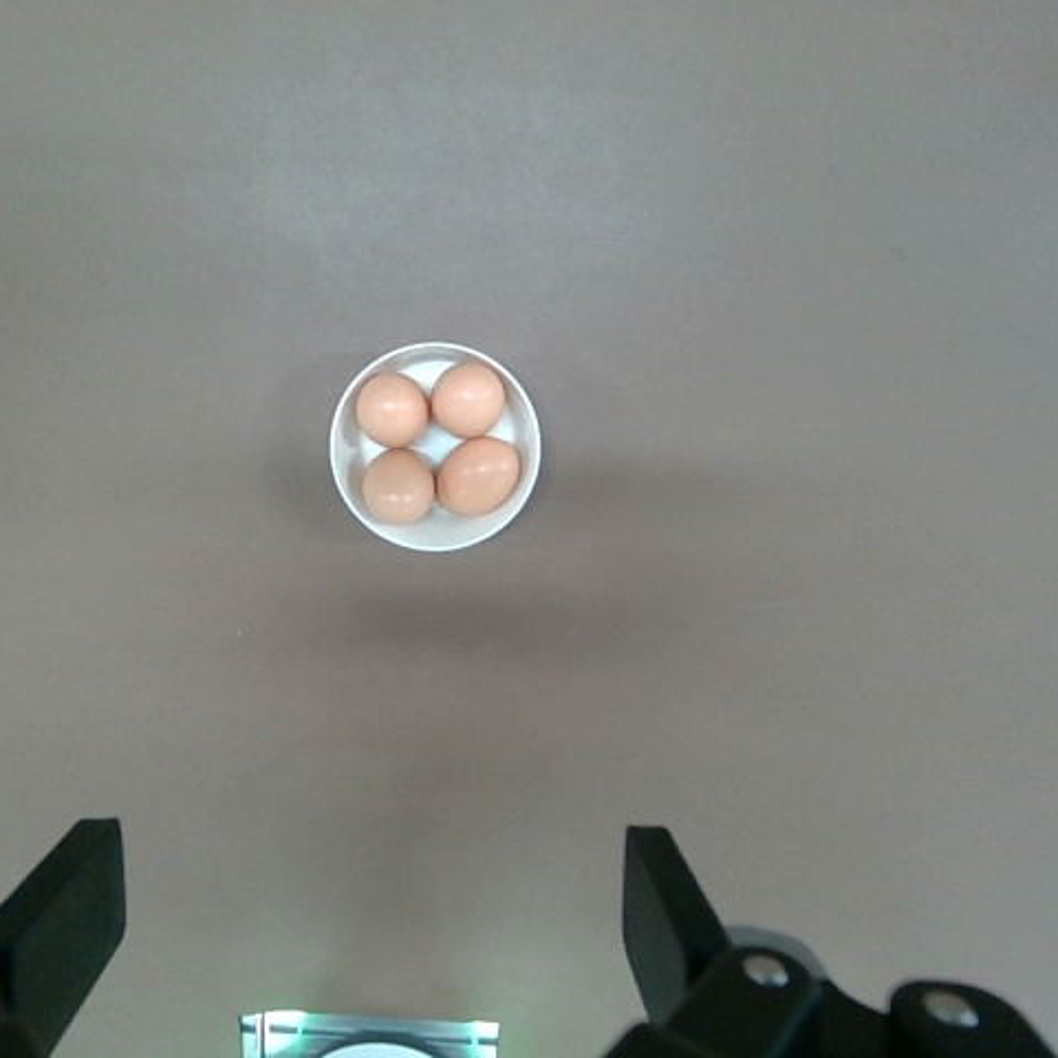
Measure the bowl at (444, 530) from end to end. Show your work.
Actual size ~ 12.1 cm
Endpoints: (423, 342), (446, 550)
Size in pixels = sqrt((446 - 423)**2 + (550 - 342)**2) = 209 px
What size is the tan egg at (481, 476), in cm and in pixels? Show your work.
Actual size ~ 4.7 cm
Endpoints: (437, 476), (519, 476)
Size in pixels = 519 - 437 = 82 px
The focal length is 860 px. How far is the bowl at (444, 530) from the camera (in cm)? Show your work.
Distance from the camera = focal length * actual size / size in pixels = 860 * 12.1 / 209 = 49.8 cm
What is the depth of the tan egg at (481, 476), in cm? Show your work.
Distance from the camera = focal length * actual size / size in pixels = 860 * 4.7 / 82 = 49.3 cm
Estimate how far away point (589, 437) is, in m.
0.53
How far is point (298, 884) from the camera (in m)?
0.61
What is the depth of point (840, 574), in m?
0.54
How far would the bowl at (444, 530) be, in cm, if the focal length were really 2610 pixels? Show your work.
Distance from the camera = focal length * actual size / size in pixels = 2610 * 12.1 / 209 = 151.1 cm
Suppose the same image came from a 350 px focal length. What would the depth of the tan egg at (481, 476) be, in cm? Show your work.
Distance from the camera = focal length * actual size / size in pixels = 350 * 4.7 / 82 = 20.1 cm
